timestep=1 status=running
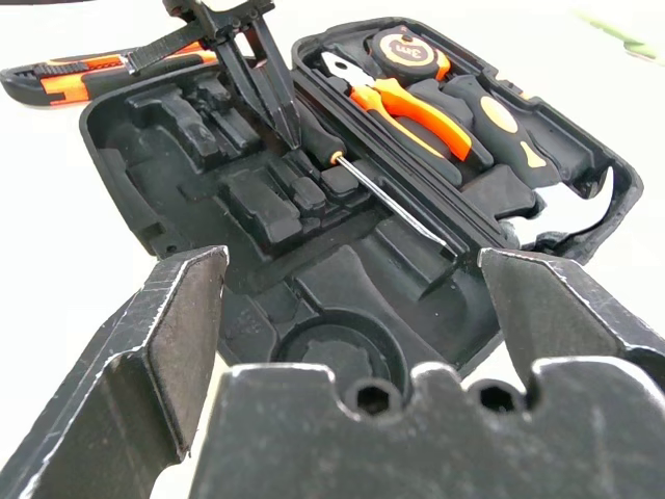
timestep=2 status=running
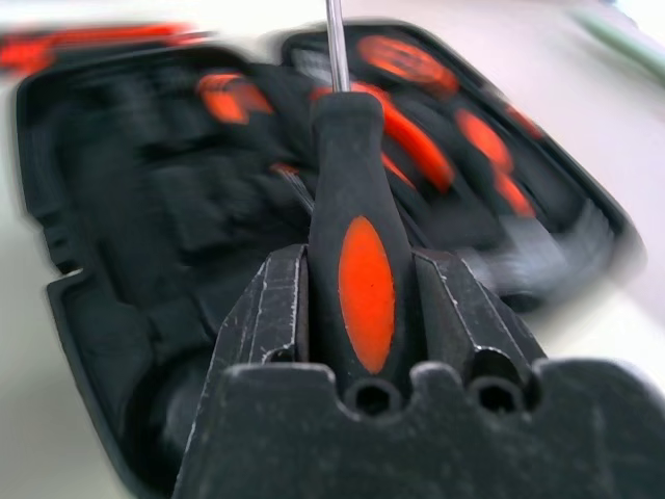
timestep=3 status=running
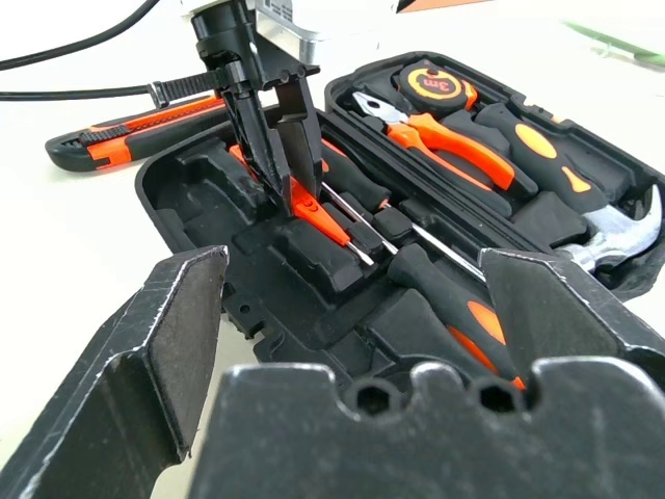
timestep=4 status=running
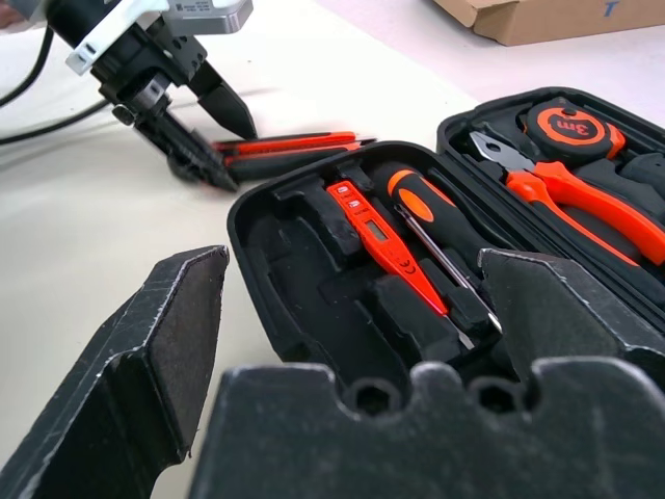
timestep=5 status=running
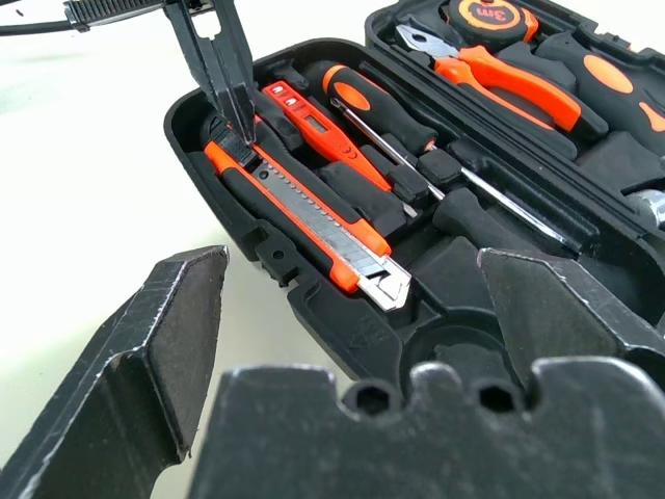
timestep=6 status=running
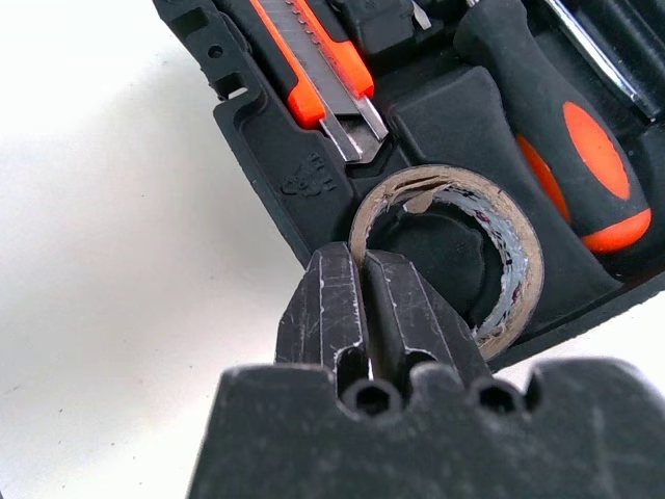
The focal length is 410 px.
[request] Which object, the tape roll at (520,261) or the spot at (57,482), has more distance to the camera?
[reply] The spot at (57,482).
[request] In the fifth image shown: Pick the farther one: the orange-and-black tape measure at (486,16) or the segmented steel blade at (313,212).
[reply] The orange-and-black tape measure.
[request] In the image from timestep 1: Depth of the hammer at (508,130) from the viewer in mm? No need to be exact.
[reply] 278 mm.
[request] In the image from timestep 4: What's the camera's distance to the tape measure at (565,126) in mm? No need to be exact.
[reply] 283 mm.
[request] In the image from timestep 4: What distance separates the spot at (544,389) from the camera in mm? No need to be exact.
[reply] 49 mm.
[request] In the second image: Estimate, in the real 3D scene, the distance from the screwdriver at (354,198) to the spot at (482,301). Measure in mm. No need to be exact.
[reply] 41 mm.
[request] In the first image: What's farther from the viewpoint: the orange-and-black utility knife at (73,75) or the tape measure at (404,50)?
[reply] The tape measure.
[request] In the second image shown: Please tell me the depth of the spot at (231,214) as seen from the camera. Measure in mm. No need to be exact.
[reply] 193 mm.
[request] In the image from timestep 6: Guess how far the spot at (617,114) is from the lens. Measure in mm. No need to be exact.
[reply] 136 mm.
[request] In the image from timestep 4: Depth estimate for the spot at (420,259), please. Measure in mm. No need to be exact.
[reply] 223 mm.
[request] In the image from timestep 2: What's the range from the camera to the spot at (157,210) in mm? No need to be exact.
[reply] 190 mm.
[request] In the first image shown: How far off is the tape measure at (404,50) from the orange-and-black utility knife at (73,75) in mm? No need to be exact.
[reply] 242 mm.
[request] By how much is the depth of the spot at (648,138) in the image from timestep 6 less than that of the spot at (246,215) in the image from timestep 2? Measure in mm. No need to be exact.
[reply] 60 mm.
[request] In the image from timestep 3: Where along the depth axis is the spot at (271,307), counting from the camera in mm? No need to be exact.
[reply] 209 mm.
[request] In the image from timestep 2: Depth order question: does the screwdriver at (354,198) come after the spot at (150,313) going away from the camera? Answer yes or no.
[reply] No.
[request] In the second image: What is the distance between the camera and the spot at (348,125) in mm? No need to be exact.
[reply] 113 mm.
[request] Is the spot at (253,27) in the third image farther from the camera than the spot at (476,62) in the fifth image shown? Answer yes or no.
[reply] No.
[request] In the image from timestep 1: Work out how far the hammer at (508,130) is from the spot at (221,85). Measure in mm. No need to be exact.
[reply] 195 mm.
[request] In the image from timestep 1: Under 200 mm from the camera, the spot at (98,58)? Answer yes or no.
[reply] No.
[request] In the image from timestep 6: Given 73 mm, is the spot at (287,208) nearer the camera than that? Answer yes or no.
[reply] No.
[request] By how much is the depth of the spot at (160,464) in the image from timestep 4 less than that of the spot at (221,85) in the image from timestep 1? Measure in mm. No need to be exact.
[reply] 206 mm.
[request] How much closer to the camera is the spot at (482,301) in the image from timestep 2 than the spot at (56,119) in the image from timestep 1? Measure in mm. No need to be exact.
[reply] 196 mm.
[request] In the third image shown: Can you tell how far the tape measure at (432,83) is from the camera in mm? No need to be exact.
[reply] 331 mm.
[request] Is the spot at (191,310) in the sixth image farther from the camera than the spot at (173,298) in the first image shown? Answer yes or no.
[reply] Yes.
